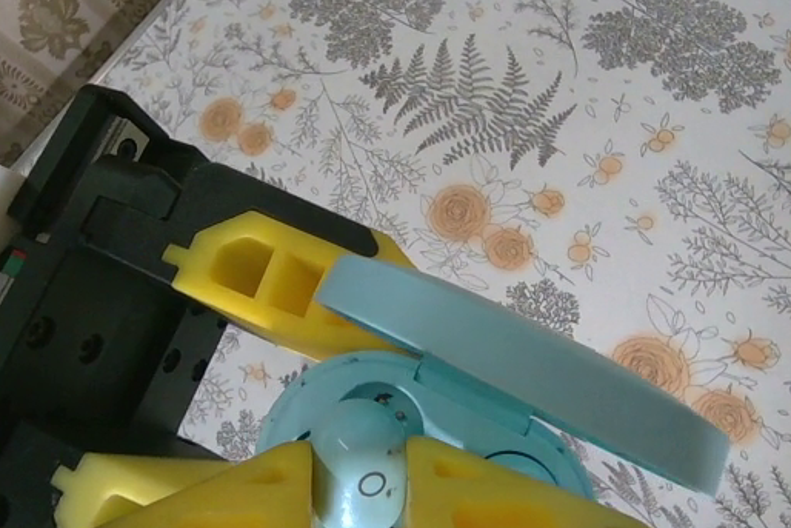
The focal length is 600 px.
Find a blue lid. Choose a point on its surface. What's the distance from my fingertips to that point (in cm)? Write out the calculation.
Where the fingertips would meet: pixel (358, 471), depth: about 9.3 cm
Blue lid: pixel (577, 390), depth: about 7.2 cm
Forward = object depth - fingertip depth = 7.2 - 9.3 = -2.1 cm
Right of the fingertips: about 2.6 cm
Down from the fingertips: about -1.8 cm
Total distance = sqrt(forward^2 + right^2 + down^2) = sqrt((-2.1)^2 + 2.6^2 + (-1.8)^2) = 3.8 cm
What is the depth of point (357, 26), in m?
0.481
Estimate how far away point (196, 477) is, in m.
0.107
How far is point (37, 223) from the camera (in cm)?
12.2
